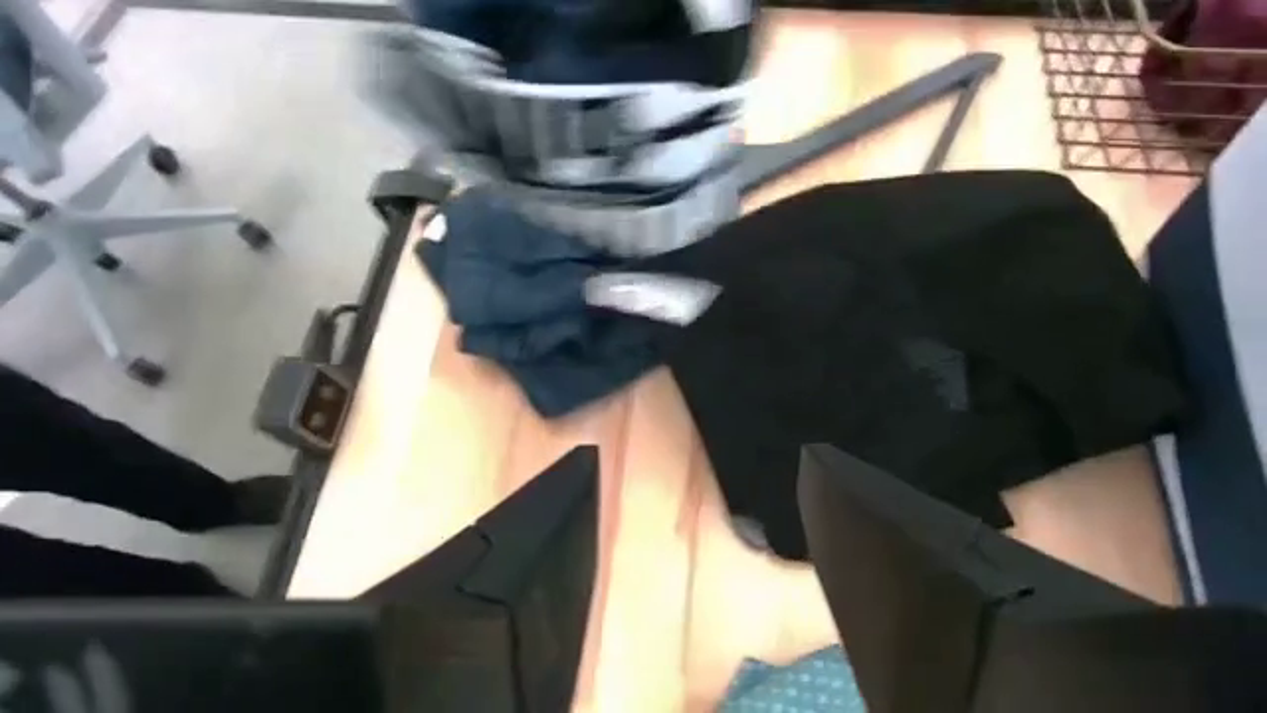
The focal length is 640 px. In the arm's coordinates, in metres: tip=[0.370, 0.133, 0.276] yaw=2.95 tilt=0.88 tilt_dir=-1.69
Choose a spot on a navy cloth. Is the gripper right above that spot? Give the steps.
Navy cloth: at (507, 268)
Where the gripper would land: (701, 643)
Error right in the picture ≈ -0.112 m
Error up in the picture ≈ 0.215 m
Picture right, in the arm's axes = (cos(yaw), sin(yaw)) = (cos(2.95), sin(2.95)) = (-0.982, 0.190)
Picture up, in the arm's axes = (-sin(yaw), cos(yaw)) = (-0.190, -0.982)
Move = error right * picture right + error up * picture up = -0.112 * (-0.982, 0.190) + 0.215 * (-0.190, -0.982) = (0.069, -0.232) m
Target = tip + move = (0.370, 0.133) + (0.069, -0.232) = (0.439, -0.099) m
Length of the move = sqrt(0.069^2 + (-0.232)^2) = 0.242 m
Lined up (within 0.02 m)? 0.242 >= 0.02, so no
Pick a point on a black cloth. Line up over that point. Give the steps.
Black cloth: at (931, 333)
Where the gripper would land: (701, 643)
Error right in the picture ≈ 0.142 m
Error up in the picture ≈ 0.161 m
Picture right, in the arm's axes = (cos(yaw), sin(yaw)) = (cos(2.95), sin(2.95)) = (-0.982, 0.190)
Picture up, in the arm's axes = (-sin(yaw), cos(yaw)) = (-0.190, -0.982)
Move = error right * picture right + error up * picture up = 0.142 * (-0.982, 0.190) + 0.161 * (-0.190, -0.982) = (-0.170, -0.131) m
Target = tip + move = (0.370, 0.133) + (-0.170, -0.131) = (0.200, 0.002) m
Length of the move = sqrt((-0.170)^2 + (-0.131)^2) = 0.215 m
Already lined up (within 0.02 m)? 0.215 >= 0.02, so no
